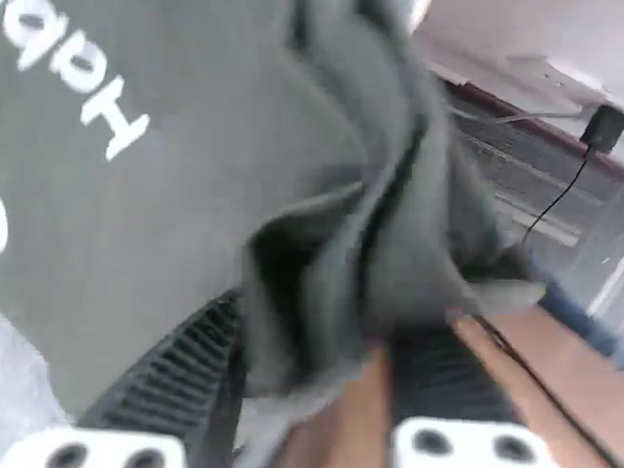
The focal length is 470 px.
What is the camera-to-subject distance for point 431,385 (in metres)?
0.091

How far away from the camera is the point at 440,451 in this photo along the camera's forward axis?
7.5cm

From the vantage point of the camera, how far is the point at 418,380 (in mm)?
93

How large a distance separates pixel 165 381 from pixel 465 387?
57mm

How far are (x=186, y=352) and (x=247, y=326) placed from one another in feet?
0.065

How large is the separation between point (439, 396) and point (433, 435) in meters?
0.012

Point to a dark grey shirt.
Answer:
(164, 189)

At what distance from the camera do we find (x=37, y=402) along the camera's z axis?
0.213 meters

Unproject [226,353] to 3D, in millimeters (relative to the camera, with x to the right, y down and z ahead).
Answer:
(-18, 26, 102)

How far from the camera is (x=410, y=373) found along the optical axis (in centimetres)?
9.5

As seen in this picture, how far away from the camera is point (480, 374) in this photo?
0.304ft

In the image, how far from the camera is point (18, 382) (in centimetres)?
20.9

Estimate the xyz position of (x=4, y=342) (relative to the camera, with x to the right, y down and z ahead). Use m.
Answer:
(-0.130, 0.046, 0.201)

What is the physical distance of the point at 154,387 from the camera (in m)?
0.090

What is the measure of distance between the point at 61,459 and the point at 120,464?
0.034 ft
